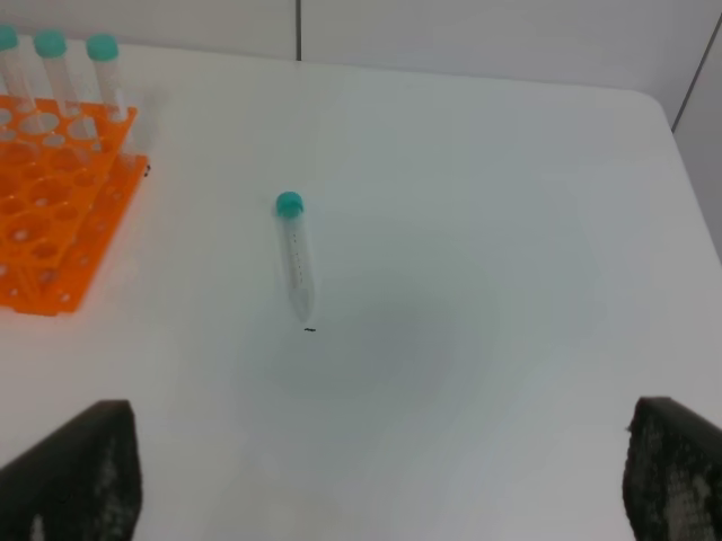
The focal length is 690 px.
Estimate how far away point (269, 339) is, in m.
0.464
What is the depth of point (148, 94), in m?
0.633
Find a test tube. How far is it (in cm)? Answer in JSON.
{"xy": [289, 203], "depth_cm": 54.5}
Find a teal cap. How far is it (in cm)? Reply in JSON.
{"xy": [102, 45], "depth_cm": 47.2}
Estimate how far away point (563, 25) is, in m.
0.647
